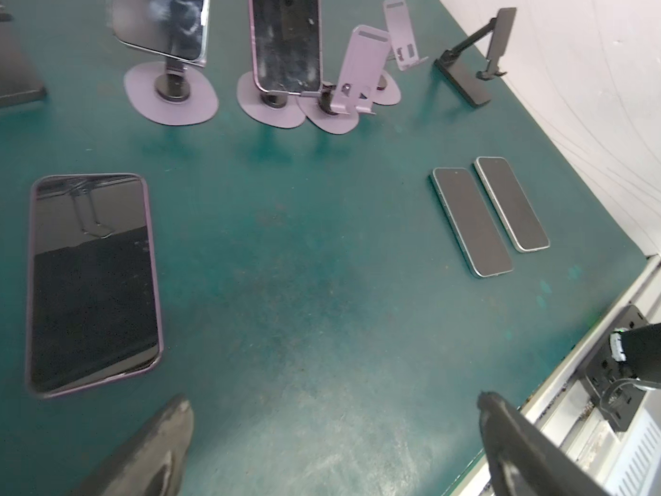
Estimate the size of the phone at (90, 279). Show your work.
Physical size: about 15.0 cm
Endpoints: (87, 175), (95, 385)
Apparent size = sqrt((95 - 87)^2 + (385 - 175)^2) = 210 px
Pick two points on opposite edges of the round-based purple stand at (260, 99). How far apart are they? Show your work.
Physical size: about 8.3 cm
Endpoints: (237, 86), (302, 122)
Apparent size = sqrt((302 - 237)^2 + (122 - 86)^2) = 74 px
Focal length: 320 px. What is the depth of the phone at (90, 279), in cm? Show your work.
Distance from the camera = focal length * physical size / apparent size = 320 * 15.0 / 210 = 22.9 cm
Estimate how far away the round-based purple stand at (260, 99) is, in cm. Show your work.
Distance from the camera = focal length * physical size / apparent size = 320 * 8.3 / 74 = 35.9 cm
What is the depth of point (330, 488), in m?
0.230
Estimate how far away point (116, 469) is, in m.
0.066
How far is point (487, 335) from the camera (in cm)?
35.0
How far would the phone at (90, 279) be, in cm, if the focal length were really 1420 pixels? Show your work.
Distance from the camera = focal length * physical size / apparent size = 1420 * 15.0 / 210 = 101.4 cm
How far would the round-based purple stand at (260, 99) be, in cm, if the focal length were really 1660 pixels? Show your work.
Distance from the camera = focal length * physical size / apparent size = 1660 * 8.3 / 74 = 186.2 cm
